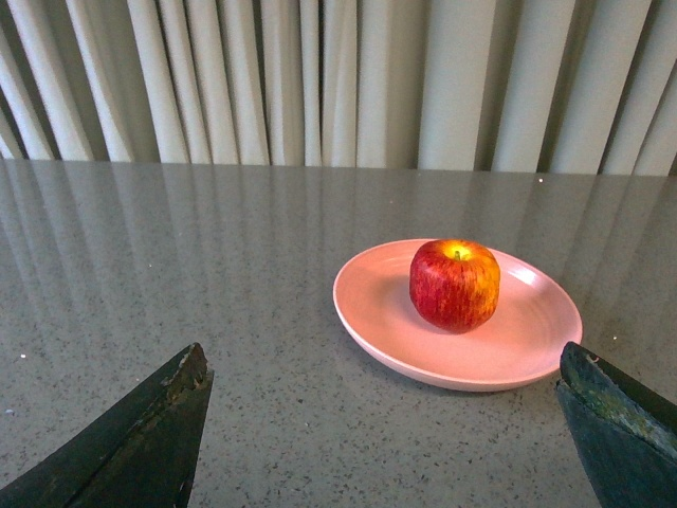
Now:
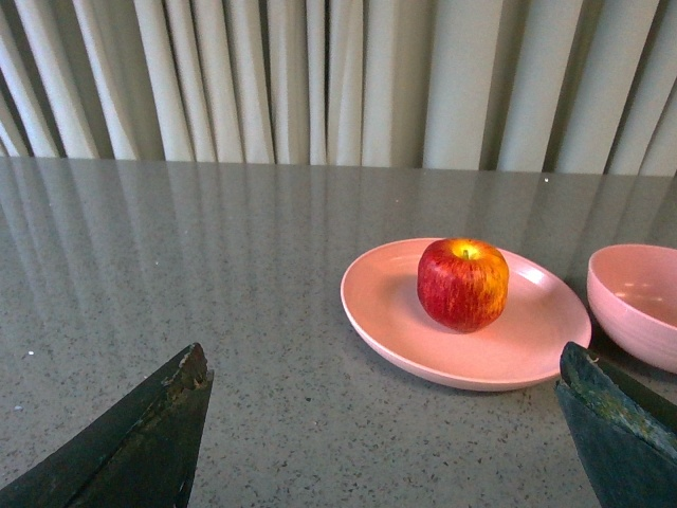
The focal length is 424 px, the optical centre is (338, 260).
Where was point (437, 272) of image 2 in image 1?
[428, 273]
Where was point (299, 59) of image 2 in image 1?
[294, 61]
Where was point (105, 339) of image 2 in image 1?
[97, 342]
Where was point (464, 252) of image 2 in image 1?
[456, 253]
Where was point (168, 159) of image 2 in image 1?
[163, 161]
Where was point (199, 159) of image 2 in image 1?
[194, 161]
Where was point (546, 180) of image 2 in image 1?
[540, 180]
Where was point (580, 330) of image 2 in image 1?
[571, 330]
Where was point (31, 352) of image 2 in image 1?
[23, 356]
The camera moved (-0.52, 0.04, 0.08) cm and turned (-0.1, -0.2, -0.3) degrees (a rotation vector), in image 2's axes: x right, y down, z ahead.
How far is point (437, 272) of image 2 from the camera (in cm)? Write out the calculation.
In image 1: (428, 273)
Lens distortion: small
With the camera's turn undone = (428, 273) rotated by (0.1, 0.2, 0.3) degrees = (429, 273)
Disparity in x = 429 - 437 = -8 px, too small to triangulate
Depth by eye ~ 31.5 cm
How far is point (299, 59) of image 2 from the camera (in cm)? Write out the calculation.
In image 1: (294, 61)
Lens distortion: small
With the camera's turn undone = (294, 61) rotated by (0.1, 0.2, 0.3) degrees = (297, 60)
Disparity in x = 297 - 299 = -2 px, too small to triangulate
Depth by eye ~ 63.7 cm
